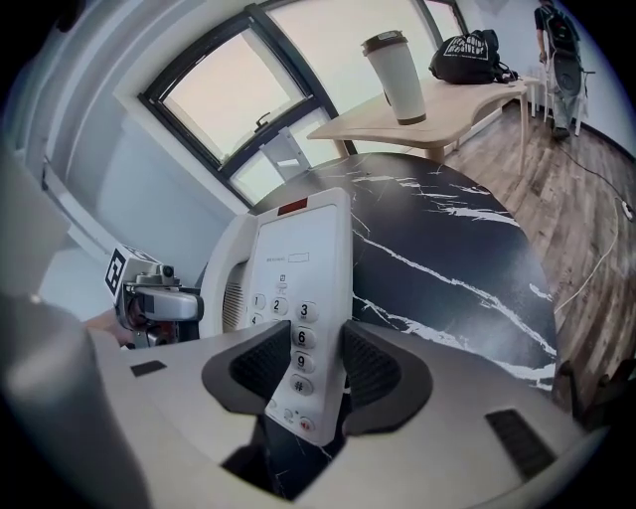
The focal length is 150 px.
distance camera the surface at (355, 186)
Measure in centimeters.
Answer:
25.2
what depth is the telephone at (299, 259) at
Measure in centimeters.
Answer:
11.3
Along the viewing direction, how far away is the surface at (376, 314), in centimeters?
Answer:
12.5
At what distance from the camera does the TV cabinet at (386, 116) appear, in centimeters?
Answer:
Not found
